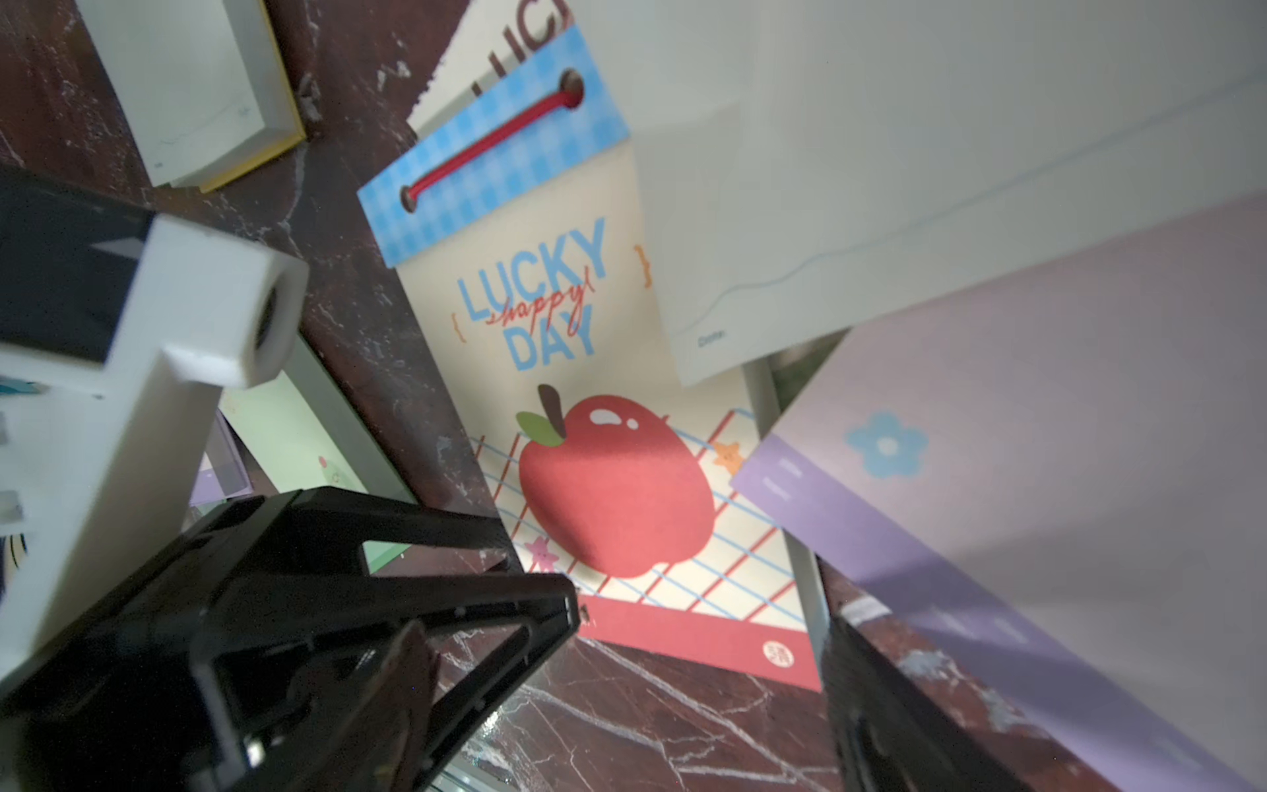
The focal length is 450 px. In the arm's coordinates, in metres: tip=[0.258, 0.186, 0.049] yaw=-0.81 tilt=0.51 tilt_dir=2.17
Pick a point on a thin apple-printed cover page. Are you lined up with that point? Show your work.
Thin apple-printed cover page: at (609, 452)
Spot straight below the gripper: (677, 557)
Gap right in the image ≈ -0.020 m
Gap up in the image ≈ 0.026 m
Image right, in the arm's axes = (cos(yaw), sin(yaw)) = (cos(-0.81), sin(-0.81)) = (0.689, -0.724)
Image up, in the arm's axes = (-sin(yaw), cos(yaw)) = (0.724, 0.689)
Move = gap right × image right + gap up × image up = -0.020 × (0.689, -0.724) + 0.026 × (0.724, 0.689) = (0.005, 0.032) m
Target = tip + move = (0.258, 0.186) + (0.005, 0.032) = (0.263, 0.218) m
Distance to move = √(0.005² + 0.032²) = 0.032 m
Lined up (within 0.02 m)? 0.032 ≥ 0.02, so no
